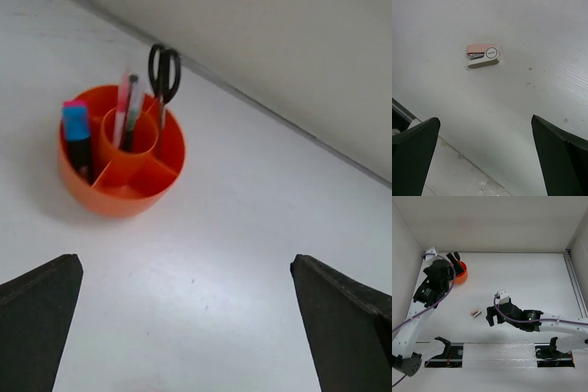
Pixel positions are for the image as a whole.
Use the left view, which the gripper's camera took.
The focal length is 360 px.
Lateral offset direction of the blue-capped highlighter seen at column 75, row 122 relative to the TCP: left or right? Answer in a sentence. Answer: That's left.
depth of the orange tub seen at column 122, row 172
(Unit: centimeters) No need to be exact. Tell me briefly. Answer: About 42 cm.
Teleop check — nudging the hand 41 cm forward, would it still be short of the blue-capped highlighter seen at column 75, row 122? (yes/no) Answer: No
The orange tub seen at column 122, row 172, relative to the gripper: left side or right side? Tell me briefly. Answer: Confirmed: left.
